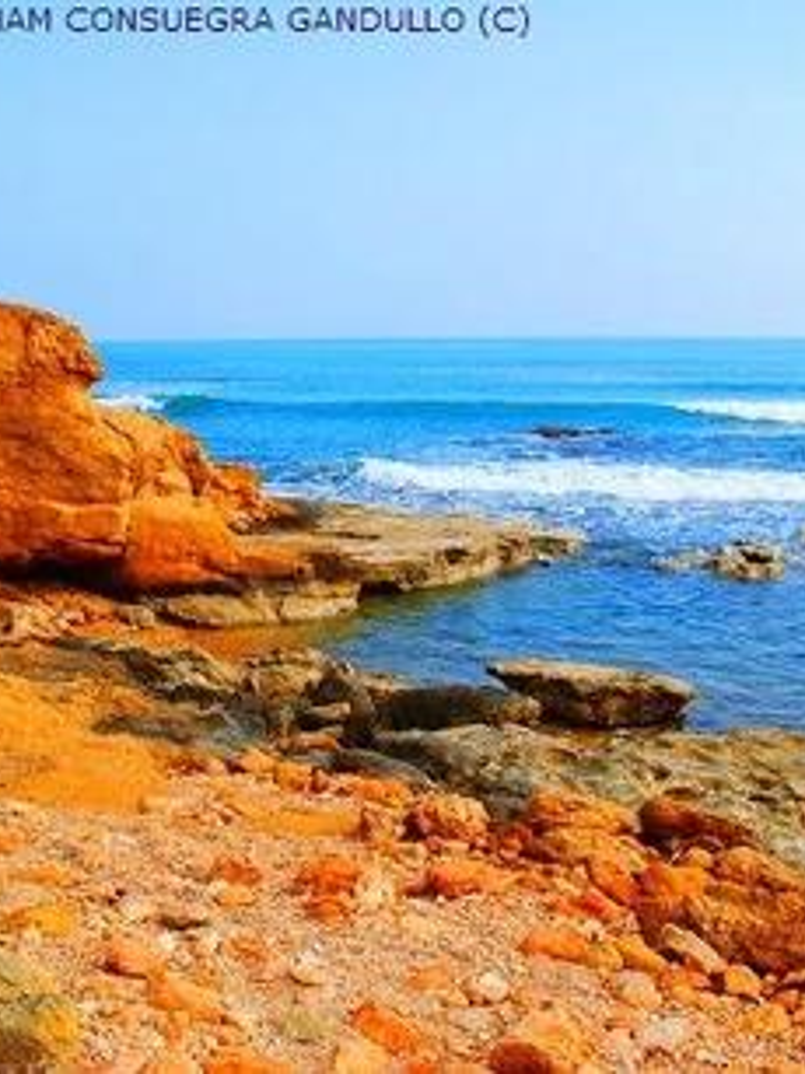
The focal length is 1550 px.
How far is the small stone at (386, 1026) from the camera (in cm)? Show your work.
Edge pixels: (354, 1009), (418, 1049)
Actual size ≈ 31.6 cm
Apparent size = √((418 − 354)² + (1049 − 1009)²) = 75 px
Distance = focal length × actual size / apparent size = 1550 × 31.6 / 75 = 653.1 cm
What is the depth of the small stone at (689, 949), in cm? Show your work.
Edge pixels: (660, 929), (725, 971)
Actual size ≈ 39.6 cm
Apparent size = √((725 − 660)² + (971 − 929)²) = 77 px
Distance = focal length × actual size / apparent size = 1550 × 39.6 / 77 = 797.1 cm
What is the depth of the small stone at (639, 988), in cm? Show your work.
Edge pixels: (613, 975), (661, 1003)
Actual size ≈ 26.4 cm
Apparent size = √((661 − 613)² + (1003 − 975)²) = 56 px
Distance = focal length × actual size / apparent size = 1550 × 26.4 / 56 = 730.7 cm
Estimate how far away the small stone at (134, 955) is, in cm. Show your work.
Edge pixels: (104, 950), (163, 967)
Actual size ≈ 25.9 cm
Apparent size = √((163 − 104)² + (967 − 950)²) = 61 px
Distance = focal length × actual size / apparent size = 1550 × 25.9 / 61 = 658.1 cm
